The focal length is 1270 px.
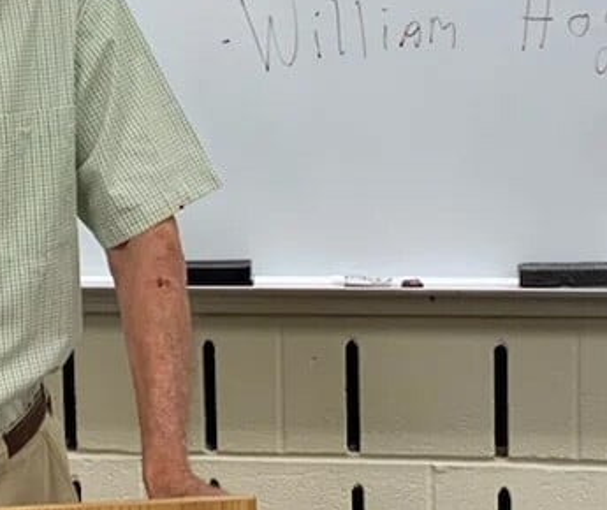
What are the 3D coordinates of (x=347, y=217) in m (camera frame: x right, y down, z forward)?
(0.06, -0.05, 1.74)

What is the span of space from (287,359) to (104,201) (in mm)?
494

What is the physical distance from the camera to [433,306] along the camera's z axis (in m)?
1.74

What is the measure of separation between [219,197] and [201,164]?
14.5 inches

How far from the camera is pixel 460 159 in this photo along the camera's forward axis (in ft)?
5.62

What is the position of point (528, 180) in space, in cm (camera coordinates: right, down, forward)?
(30, -10, 171)

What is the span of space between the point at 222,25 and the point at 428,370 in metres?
0.55

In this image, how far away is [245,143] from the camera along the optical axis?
174 centimetres

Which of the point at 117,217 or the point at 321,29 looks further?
the point at 321,29

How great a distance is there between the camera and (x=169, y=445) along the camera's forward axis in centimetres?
128

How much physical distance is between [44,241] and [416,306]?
23.0 inches

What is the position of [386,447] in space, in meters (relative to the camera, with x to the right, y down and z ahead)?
(0.11, 0.26, 1.79)

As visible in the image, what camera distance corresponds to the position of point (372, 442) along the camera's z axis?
5.88 feet

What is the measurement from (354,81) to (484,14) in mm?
193

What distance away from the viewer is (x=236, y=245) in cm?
176

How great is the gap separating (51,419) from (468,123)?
0.67 meters

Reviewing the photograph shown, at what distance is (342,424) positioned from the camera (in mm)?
1792

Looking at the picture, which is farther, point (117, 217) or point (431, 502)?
point (431, 502)

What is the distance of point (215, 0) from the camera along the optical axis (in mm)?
1706

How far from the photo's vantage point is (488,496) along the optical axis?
1.80 meters

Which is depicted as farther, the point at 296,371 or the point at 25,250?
the point at 296,371
